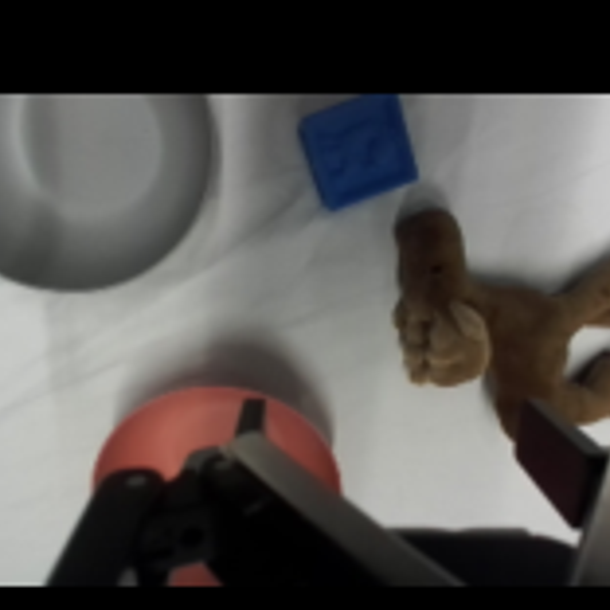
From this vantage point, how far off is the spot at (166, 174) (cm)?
Close to 32.6 centimetres.
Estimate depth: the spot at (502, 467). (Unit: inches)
Depth: 15.8 inches.
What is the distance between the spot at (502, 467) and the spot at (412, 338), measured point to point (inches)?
6.3 inches or so.
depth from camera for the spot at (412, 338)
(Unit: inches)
Maybe 13.6 inches.
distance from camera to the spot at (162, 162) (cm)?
Roughly 32.6 centimetres from the viewpoint.
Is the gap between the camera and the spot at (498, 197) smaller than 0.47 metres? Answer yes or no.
Yes
